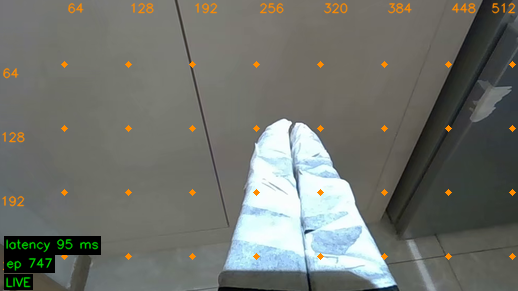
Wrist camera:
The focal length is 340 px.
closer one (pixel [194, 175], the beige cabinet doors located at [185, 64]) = the beige cabinet doors located at [185, 64]
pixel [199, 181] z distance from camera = 940 millimetres
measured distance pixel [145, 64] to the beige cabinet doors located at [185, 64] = 73 millimetres
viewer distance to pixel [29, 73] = 630 millimetres
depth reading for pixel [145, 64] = 637 millimetres
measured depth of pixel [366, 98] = 755 millimetres
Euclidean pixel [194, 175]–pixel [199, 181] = 31 millimetres
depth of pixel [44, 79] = 643 millimetres
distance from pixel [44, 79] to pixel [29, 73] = 25 millimetres
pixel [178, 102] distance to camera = 716 millimetres
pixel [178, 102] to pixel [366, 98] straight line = 406 millimetres
